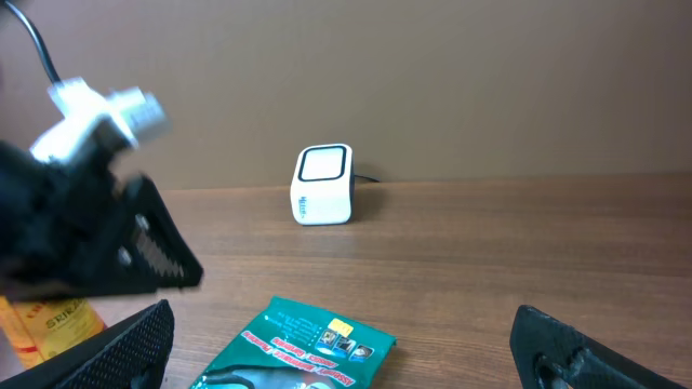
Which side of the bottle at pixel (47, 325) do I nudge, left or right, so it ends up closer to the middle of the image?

left

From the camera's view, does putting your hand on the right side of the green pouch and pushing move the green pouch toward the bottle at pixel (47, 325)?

yes

